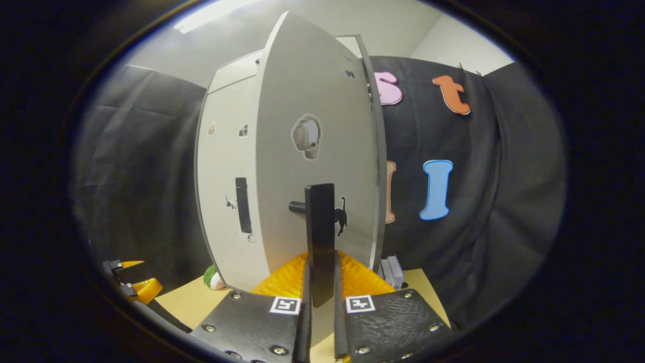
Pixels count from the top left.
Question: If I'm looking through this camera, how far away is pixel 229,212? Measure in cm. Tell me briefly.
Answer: It's about 38.8 centimeters away.

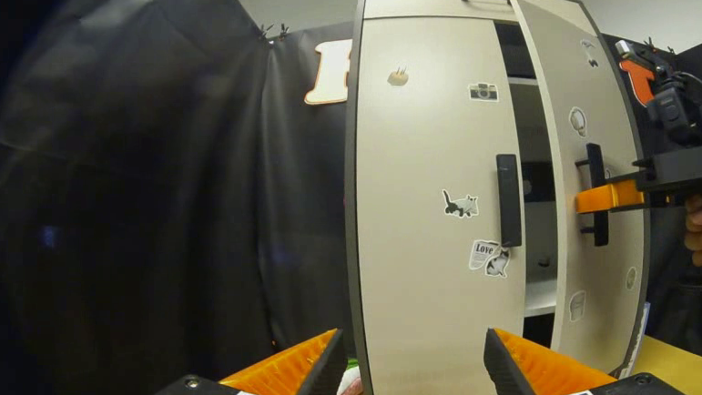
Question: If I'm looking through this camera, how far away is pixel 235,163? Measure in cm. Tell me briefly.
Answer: It's about 85.3 centimeters away.

